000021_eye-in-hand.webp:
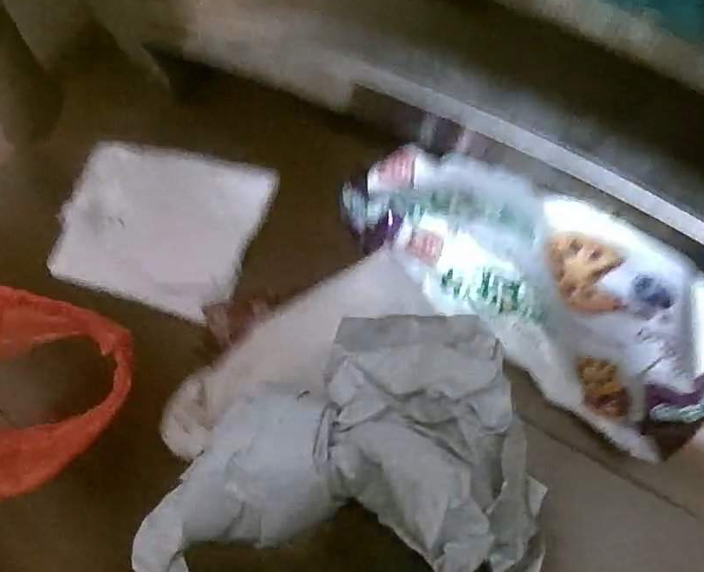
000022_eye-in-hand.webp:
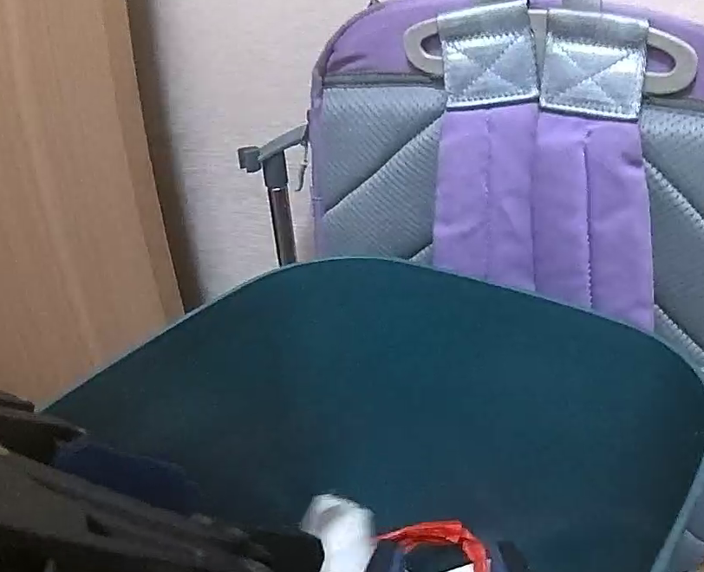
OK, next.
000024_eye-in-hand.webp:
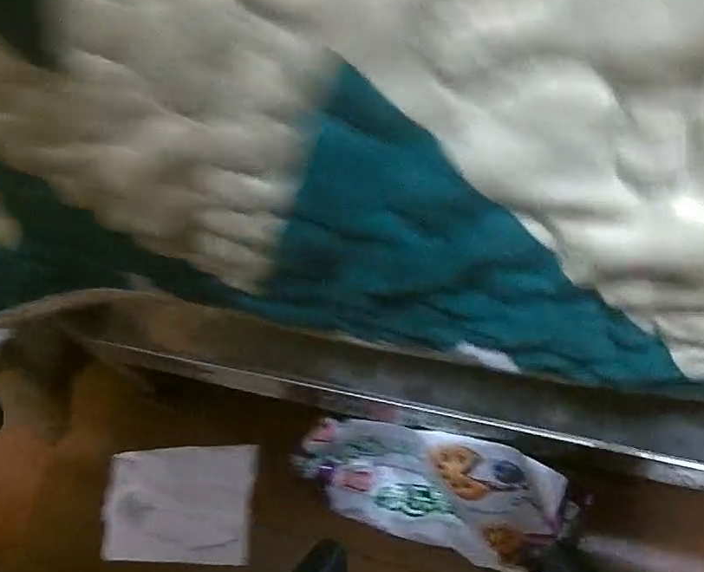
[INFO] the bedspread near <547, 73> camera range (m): 0.09
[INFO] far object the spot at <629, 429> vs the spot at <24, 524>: spot at <24, 524>
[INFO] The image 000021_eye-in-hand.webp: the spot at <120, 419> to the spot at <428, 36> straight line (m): 0.24
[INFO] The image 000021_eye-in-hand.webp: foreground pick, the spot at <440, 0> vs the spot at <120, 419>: spot at <440, 0>
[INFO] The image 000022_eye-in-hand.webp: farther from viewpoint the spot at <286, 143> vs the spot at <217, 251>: spot at <217, 251>
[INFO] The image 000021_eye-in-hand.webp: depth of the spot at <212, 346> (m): 0.32
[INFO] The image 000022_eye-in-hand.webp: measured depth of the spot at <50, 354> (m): 0.86
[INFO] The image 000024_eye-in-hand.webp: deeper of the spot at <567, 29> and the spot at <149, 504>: spot at <149, 504>
